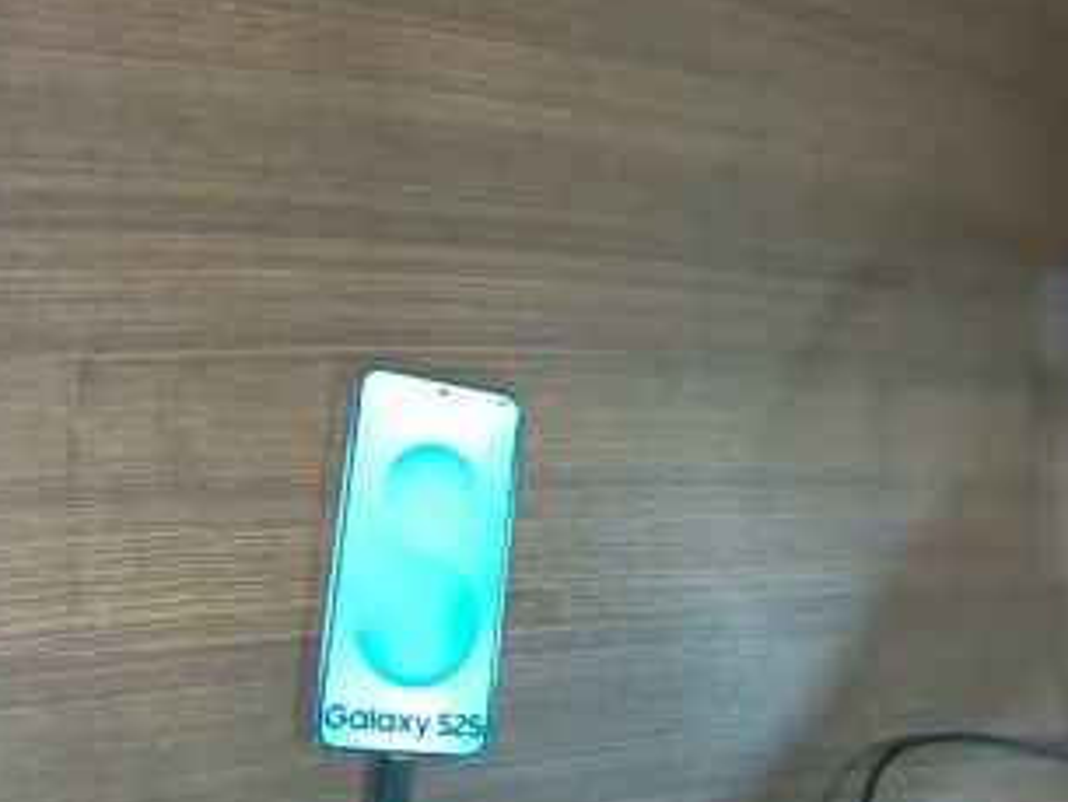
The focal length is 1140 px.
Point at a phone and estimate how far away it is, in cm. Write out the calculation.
Position in the image: (425, 523)
Edges: (399, 752), (438, 380)
Size in pixels = √((438 - 399)² + (752 - 380)²) = 374 px
True size ≈ 14.5 cm
Distance from the camera = focal length · true size / size in pixels = 1140 · 14.5 / 374 = 44.2 cm
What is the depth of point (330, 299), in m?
0.439
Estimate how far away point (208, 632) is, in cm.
40.8
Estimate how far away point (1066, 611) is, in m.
0.608
